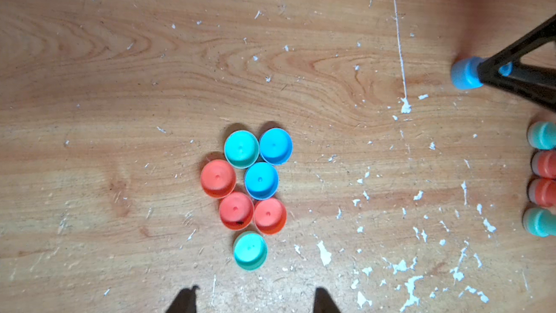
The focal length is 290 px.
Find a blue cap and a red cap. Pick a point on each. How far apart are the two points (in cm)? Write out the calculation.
Blue cap: pixel (276, 140), depth ≈ 22.3 cm
Red cap: pixel (270, 211), depth ≈ 22.3 cm
Gap in the image plane ≈ 5.2 cm
Depth gap = 22.3 − 22.3 = 0.0 cm
Straight-line distance = √(gap in the image plane² + depth gap²) = √(5.2² + 0.0²) = 5.2 cm
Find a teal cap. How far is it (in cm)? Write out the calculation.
Position in the image: (251, 250)
Edge pixels: (250, 231), (250, 271)
Apparent span = 271 − 231 = 40 px
Actual span ≈ 2.9 cm
Depth = focal length × actual span / apparent span = 290 × 2.9 / 40 = 21.0 cm
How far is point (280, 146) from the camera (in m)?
0.224
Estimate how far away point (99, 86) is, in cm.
19.6
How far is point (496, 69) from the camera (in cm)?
23.0
